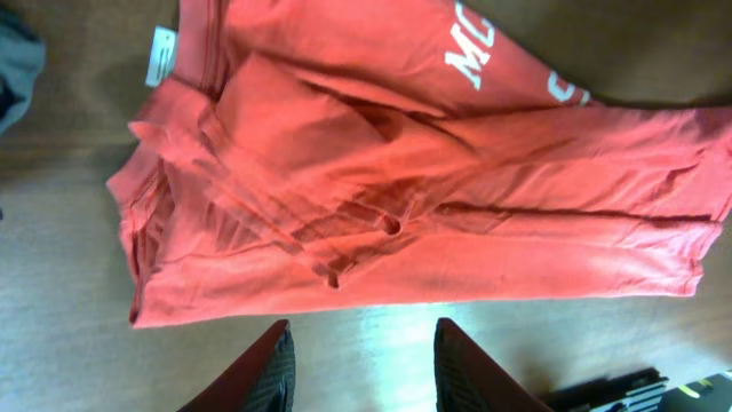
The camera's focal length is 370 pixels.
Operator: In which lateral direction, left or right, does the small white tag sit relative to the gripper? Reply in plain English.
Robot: Compared with the jaws, the small white tag is off to the left.
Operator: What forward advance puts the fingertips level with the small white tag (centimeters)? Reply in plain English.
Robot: In the gripper's forward direction, the gap from the tips to the small white tag measures 16.2 centimeters.
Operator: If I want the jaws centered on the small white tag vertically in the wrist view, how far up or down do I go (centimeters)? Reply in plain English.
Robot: According to the wrist camera, the small white tag sits relative to the claw's center line at 5.9 centimeters up.
